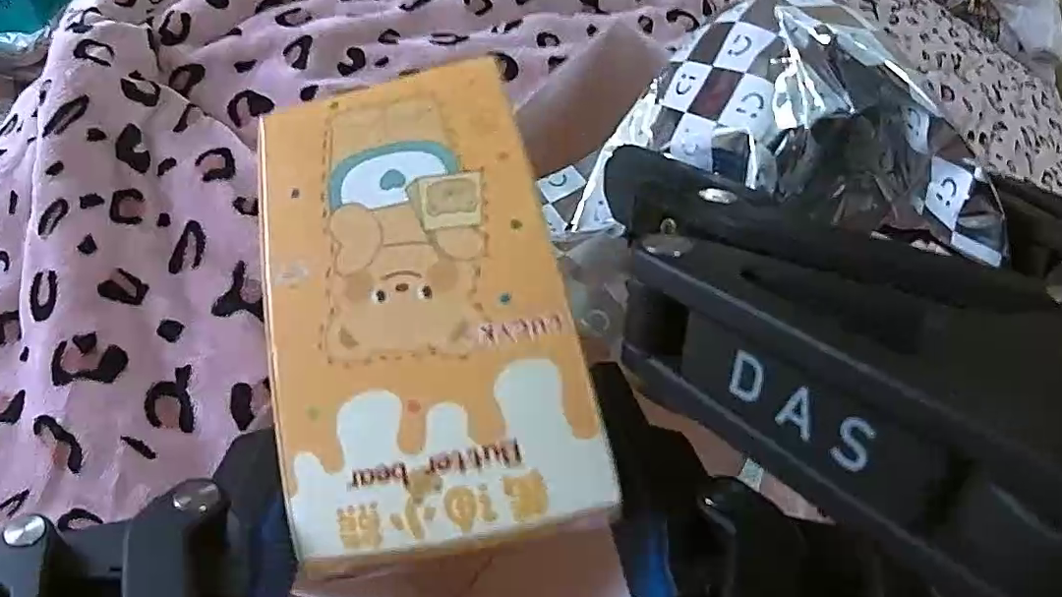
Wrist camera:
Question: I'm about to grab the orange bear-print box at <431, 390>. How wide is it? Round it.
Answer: It's about 4 cm across.

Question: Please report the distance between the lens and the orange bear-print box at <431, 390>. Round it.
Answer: Roughly 8 cm from the viewpoint.

